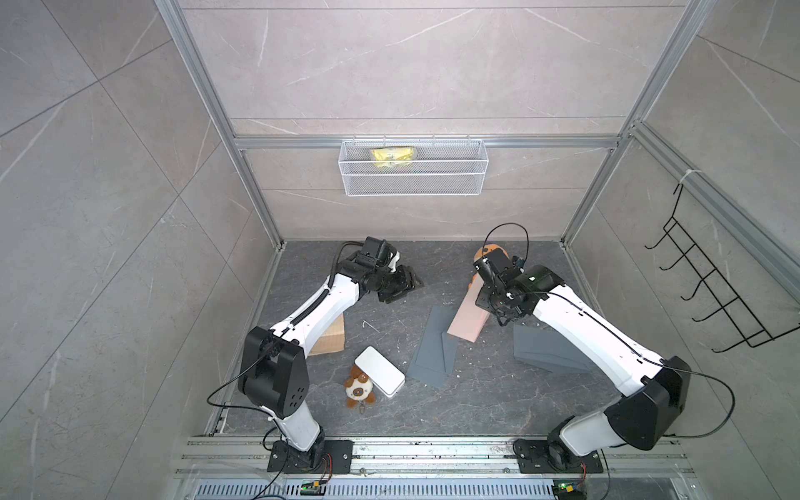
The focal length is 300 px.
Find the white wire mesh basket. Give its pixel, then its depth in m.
(375, 167), 0.907 m
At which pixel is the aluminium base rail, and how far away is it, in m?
(211, 468), 0.738 m
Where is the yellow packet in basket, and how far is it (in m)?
(385, 157), 0.855 m
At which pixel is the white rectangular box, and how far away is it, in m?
(384, 374), 0.834 m
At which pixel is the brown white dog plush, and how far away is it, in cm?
(359, 386), 82.9 cm
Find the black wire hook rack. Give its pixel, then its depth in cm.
(673, 228), 77.6 cm
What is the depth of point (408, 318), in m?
1.004
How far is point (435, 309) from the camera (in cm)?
103.3
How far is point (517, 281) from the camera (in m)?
0.537
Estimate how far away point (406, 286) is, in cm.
74.1
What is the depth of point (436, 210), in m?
1.162
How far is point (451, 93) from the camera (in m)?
0.844
